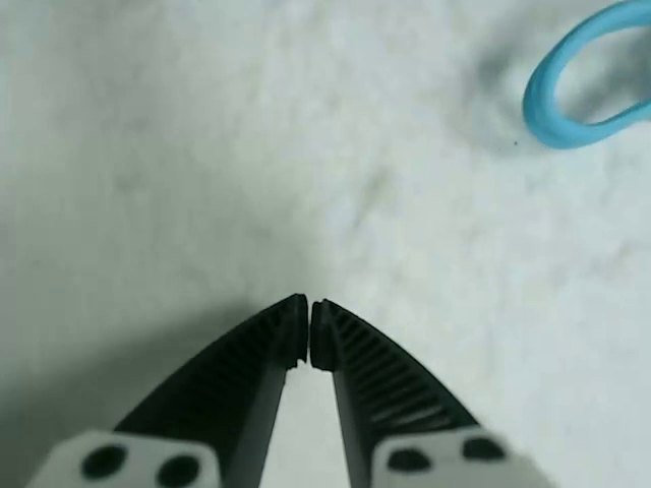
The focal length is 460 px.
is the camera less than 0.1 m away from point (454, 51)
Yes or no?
No.

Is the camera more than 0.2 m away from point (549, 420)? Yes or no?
No.

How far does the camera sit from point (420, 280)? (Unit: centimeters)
15.9 cm from the camera.

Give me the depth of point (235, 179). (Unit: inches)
5.9 in.

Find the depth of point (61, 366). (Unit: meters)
Looks like 0.136 m.

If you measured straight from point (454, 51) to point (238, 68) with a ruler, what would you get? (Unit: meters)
About 0.079 m.

